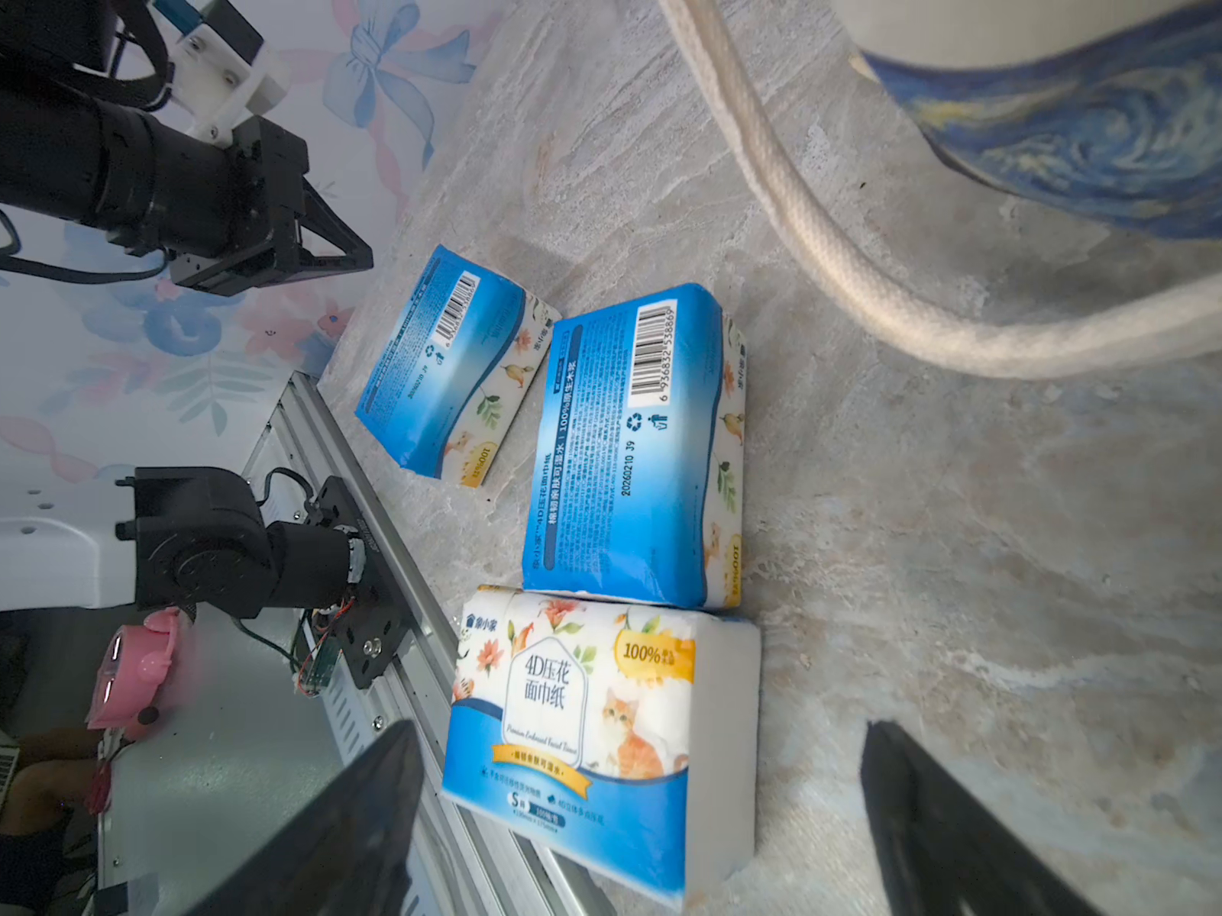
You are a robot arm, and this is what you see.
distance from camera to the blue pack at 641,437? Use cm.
22.8 cm

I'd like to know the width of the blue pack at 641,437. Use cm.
10.3 cm

